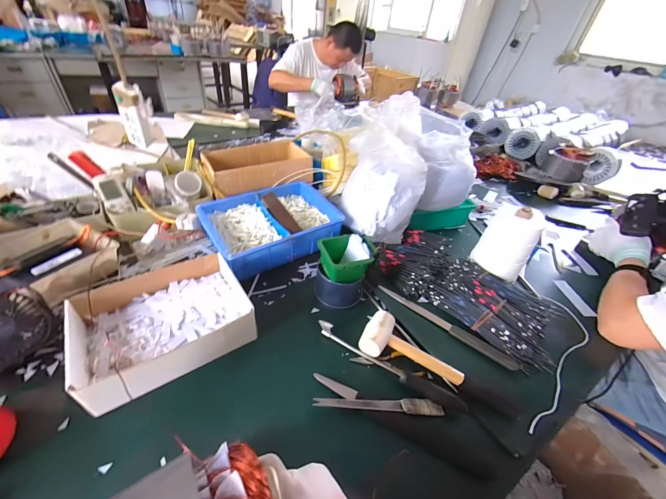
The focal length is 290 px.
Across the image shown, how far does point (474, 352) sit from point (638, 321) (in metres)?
0.34

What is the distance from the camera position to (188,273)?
0.55 m

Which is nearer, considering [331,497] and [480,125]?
[331,497]

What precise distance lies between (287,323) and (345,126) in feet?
2.28

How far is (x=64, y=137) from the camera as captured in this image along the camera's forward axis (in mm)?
772

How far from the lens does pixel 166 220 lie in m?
0.66

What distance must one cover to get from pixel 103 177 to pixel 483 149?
1.56m

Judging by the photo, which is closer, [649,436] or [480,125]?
[649,436]

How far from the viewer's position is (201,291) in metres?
0.53

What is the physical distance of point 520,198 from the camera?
1127 mm

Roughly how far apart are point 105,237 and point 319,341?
502 mm

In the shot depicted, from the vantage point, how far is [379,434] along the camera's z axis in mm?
413

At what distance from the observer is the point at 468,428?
42.4 cm

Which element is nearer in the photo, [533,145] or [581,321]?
[581,321]

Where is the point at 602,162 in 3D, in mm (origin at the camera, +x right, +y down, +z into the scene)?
(1214, -394, 1288)

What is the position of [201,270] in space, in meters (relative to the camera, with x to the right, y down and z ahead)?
(-0.257, 0.042, 0.558)

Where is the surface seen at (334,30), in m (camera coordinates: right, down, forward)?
(0.007, -1.301, 1.692)

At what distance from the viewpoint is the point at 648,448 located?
2.528 feet

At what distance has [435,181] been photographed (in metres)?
0.72

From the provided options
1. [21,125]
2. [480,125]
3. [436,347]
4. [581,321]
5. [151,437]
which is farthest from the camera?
[480,125]

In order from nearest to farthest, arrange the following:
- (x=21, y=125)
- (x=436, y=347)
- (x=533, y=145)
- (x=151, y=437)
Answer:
(x=151, y=437) → (x=436, y=347) → (x=21, y=125) → (x=533, y=145)

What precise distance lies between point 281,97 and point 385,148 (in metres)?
1.80

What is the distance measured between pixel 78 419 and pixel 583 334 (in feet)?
2.93
